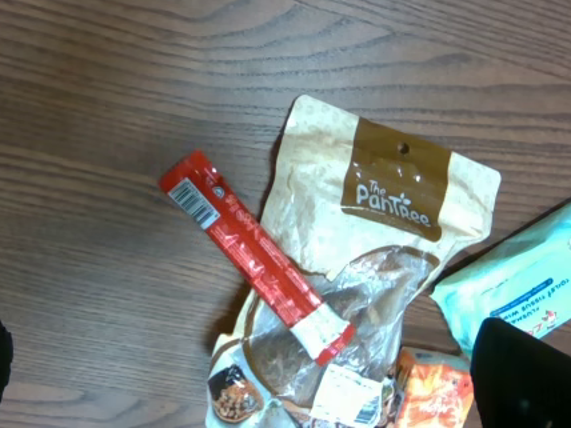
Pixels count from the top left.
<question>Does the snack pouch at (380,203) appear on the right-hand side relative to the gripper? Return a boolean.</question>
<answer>True</answer>
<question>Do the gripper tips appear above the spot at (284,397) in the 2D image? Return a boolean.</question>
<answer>True.</answer>
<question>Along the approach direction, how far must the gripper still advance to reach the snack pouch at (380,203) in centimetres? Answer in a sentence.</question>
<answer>Along the gripper's pointing direction, the snack pouch at (380,203) lies ahead of the fingertips by 16.4 cm.</answer>
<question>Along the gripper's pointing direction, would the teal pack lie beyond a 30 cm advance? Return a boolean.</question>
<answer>False</answer>
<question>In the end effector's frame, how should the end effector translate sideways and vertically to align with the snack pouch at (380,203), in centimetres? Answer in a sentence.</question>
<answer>The sideways and vertical offset from the gripper's axis to the snack pouch at (380,203) is 8.9 cm right and 5.2 cm down.</answer>
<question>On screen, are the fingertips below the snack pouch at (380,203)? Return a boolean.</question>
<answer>True.</answer>
